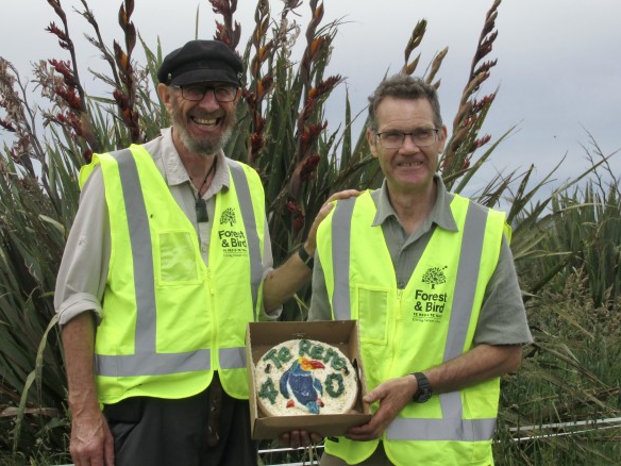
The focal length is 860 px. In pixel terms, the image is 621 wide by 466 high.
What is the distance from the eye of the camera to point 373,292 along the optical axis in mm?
2759

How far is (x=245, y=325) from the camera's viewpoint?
287 centimetres

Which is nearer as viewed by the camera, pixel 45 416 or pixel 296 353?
pixel 296 353

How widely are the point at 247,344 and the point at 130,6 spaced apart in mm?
2011

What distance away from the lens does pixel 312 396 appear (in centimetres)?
255

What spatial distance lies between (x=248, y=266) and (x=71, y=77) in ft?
5.31

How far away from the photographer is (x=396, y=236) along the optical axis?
2.84m

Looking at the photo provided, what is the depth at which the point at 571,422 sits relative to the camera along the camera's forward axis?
4.48m

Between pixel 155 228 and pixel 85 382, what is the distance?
541 mm

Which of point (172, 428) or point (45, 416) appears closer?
point (172, 428)

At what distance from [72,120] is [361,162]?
153 centimetres

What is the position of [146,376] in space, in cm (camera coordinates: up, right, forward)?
(-45, -52, 270)

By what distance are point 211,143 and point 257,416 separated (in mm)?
952

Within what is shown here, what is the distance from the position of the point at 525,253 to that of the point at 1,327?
296 centimetres

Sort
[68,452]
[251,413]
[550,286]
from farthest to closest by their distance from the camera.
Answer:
[550,286]
[68,452]
[251,413]

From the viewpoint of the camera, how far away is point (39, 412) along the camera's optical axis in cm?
408

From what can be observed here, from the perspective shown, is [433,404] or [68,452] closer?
[433,404]

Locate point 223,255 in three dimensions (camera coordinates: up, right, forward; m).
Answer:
(-0.08, -0.29, 2.88)

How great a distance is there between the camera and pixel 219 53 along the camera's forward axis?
289 centimetres

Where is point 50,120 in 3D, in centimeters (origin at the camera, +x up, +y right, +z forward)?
(65, -151, 496)

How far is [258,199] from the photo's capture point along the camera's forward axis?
10.3 ft

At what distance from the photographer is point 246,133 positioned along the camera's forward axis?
4829 mm

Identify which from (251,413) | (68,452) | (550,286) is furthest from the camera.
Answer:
(550,286)
